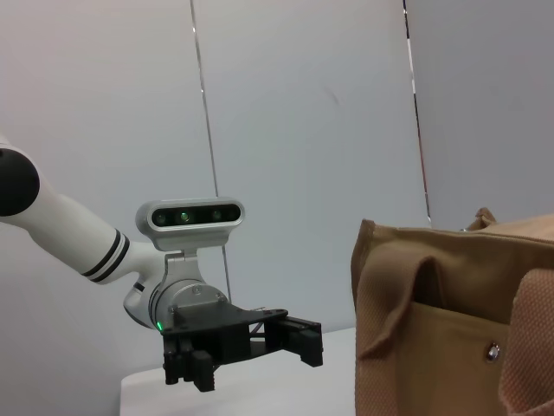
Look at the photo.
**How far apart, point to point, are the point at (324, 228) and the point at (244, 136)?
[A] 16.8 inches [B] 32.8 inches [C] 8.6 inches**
[C] 8.6 inches

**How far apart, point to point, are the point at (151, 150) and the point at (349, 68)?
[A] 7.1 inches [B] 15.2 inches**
[B] 15.2 inches

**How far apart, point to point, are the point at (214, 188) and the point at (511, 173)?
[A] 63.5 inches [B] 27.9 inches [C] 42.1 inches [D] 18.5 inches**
[D] 18.5 inches

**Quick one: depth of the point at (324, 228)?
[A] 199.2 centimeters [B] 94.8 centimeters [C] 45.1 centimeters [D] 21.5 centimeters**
[B] 94.8 centimeters

